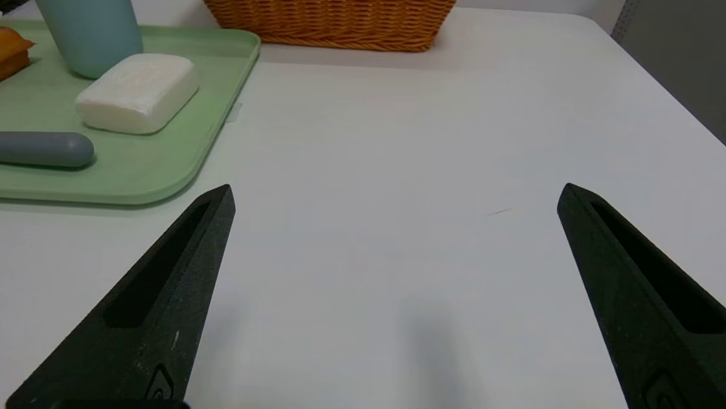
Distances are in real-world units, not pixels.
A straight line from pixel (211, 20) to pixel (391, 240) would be 15.2 inches long.
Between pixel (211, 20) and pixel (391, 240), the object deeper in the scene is pixel (211, 20).
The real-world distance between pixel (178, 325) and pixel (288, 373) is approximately 4.5 inches.
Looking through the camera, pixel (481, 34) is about 19.8 inches away.
